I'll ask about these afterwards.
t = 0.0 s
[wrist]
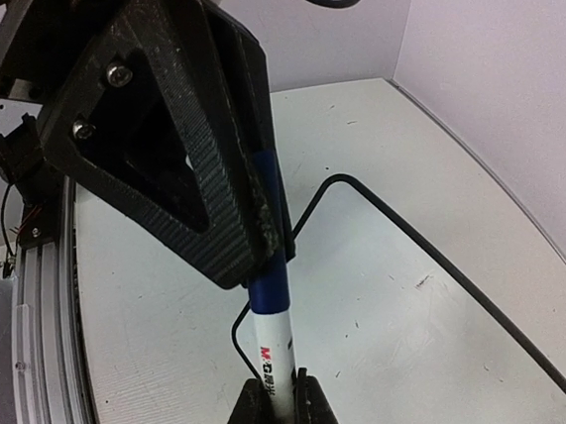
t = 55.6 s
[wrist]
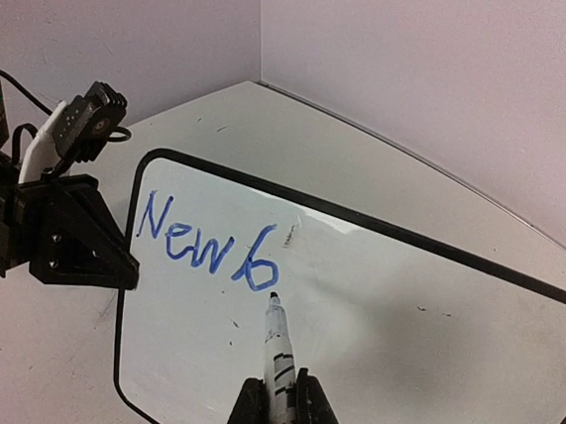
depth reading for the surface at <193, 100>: 0.702 m.
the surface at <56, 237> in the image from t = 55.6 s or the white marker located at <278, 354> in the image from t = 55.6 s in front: The white marker located at <278, 354> in the image from t = 55.6 s.
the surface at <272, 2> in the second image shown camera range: 0.677 m.
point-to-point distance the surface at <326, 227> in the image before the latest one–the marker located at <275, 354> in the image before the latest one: 0.182 m.
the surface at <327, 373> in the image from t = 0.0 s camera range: 0.258 m.
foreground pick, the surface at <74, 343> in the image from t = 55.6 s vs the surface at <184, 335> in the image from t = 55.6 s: The surface at <184, 335> in the image from t = 55.6 s.
